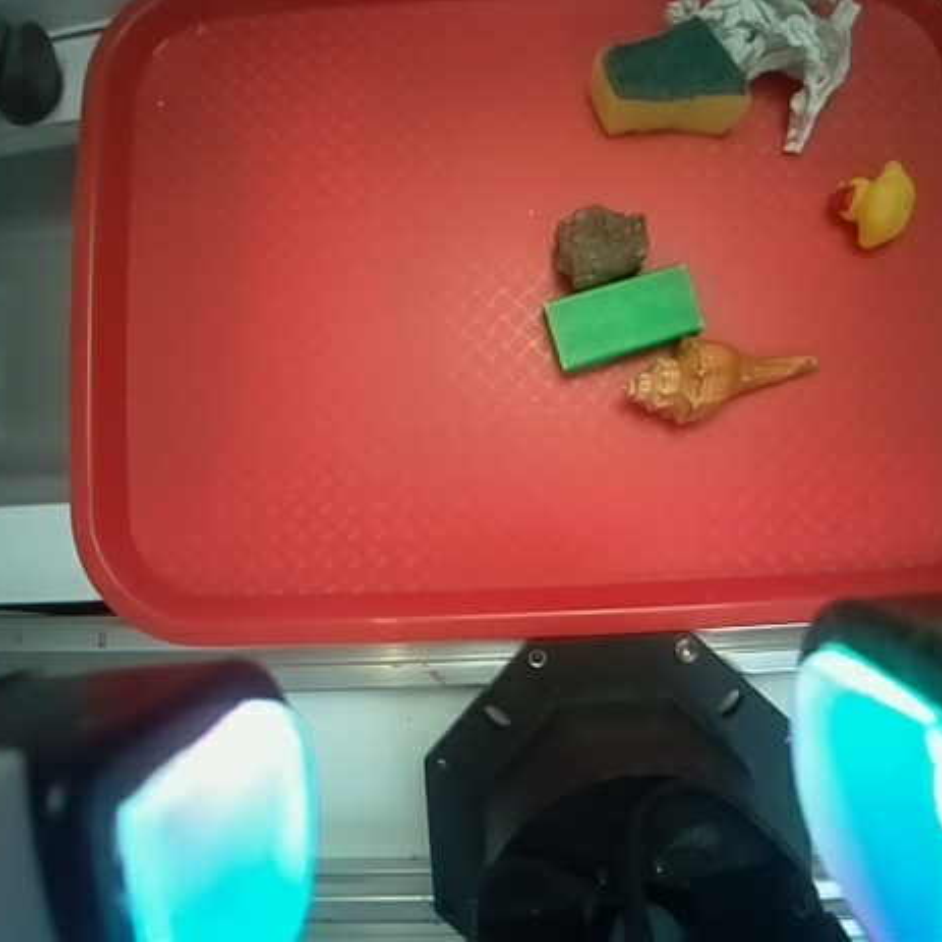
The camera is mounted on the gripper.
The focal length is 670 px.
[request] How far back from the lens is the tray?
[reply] 0.288 metres.
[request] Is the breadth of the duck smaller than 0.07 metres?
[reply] Yep.
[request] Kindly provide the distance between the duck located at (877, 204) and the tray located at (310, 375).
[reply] 0.250 metres.
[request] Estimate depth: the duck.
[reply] 0.271 metres.
